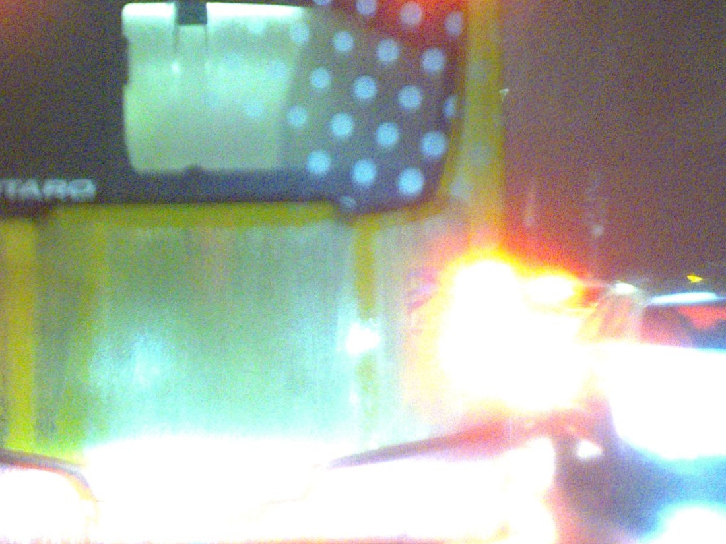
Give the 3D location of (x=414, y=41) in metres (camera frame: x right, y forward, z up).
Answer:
(0.20, 8.82, 0.89)

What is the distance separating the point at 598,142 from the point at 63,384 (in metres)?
43.8

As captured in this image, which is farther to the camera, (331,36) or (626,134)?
(626,134)

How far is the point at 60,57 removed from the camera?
8726 mm

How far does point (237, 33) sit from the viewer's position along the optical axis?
8750 mm

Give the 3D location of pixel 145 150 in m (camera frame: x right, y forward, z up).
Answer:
(-0.84, 8.73, 0.47)

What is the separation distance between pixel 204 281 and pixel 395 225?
0.77m

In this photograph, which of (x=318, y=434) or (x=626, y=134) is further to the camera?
(x=626, y=134)

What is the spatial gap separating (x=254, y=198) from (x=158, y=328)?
2.05 feet

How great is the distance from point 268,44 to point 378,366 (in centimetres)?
131

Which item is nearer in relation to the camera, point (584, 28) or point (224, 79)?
point (224, 79)

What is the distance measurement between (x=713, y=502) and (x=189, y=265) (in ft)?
24.3

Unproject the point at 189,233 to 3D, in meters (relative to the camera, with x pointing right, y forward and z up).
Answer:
(-0.67, 8.74, 0.15)

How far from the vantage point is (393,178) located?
8820 millimetres

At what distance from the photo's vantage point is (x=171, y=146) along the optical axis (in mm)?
8748

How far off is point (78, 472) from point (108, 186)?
3.63 ft

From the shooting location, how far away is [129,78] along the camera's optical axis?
8.73 m

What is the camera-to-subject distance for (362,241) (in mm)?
8771

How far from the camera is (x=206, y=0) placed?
872cm

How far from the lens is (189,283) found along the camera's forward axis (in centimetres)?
875

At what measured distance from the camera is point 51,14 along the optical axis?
877 centimetres
